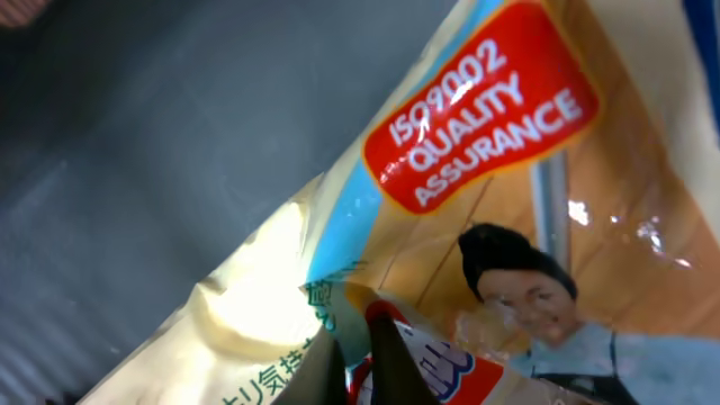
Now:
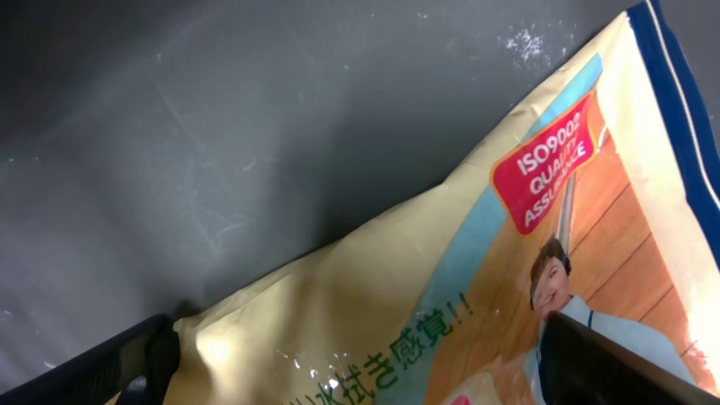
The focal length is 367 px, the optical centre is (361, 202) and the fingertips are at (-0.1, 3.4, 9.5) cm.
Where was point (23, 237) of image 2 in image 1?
[77, 234]
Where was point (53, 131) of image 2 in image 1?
[93, 132]
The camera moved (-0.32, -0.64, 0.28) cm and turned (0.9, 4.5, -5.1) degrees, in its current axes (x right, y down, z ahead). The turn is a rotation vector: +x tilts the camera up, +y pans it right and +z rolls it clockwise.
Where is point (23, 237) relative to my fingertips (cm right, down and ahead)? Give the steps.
Same point in image 1: (77, 234)
Lens distortion: small
With the camera's turn undone = (77, 234) rotated by (-0.9, -4.5, 5.1) degrees = (25, 214)
Shift in y = 214 - 237 = -23 px
Pixels from centre = 214 - 202 = 12 px
Depth = (focal length · move down - pixels from centre · move ahead) / shift = (367 · (-0.64) - 12 · 0.28) / (-23) = (-234.88 - 3.36) / (-23) = -238.24 / (-23) = 10.4 cm
Right of the camera = (x - centre x) · depth / focal length = (23 - 361) · 10.4 / 367 = -9.6 cm
Down from the camera = (y - centre y) · depth / focal length = (237 - 202) · 10.4 / 367 = 1.0 cm
From the fingertips = (right, down, depth) - fingertips = (-9.6, 1.0, 10.4) - (-0.1, 3.4, 9.5) = (-9.5, -2.4, 0.9) cm
If I closed now, would that point be between the fingertips? no
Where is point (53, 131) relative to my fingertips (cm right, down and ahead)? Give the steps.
Same point in image 1: (93, 132)
Lens distortion: small
With the camera's turn undone = (93, 132) rotated by (-0.9, -4.5, 5.1) degrees = (55, 107)
Shift in y = 107 - 131 = -24 px
Pixels from centre = 107 - 202 = -95 px
Depth = (focal length · move down - pixels from centre · move ahead) / shift = (367 · (-0.64) - (-95) · 0.28) / (-24) = (-234.88 - (-26.6)) / (-24) = -208.28 / (-24) = 8.7 cm
Right of the camera = (x - centre x) · depth / focal length = (53 - 361) · 8.7 / 367 = -7.3 cm
Down from the camera = (y - centre y) · depth / focal length = (131 - 202) · 8.7 / 367 = -1.7 cm
From the fingertips = (right, down, depth) - fingertips = (-7.3, -1.7, 8.7) - (-0.1, 3.4, 9.5) = (-7.2, -5.1, -0.8) cm
If I closed now, would that point be between the fingertips? no
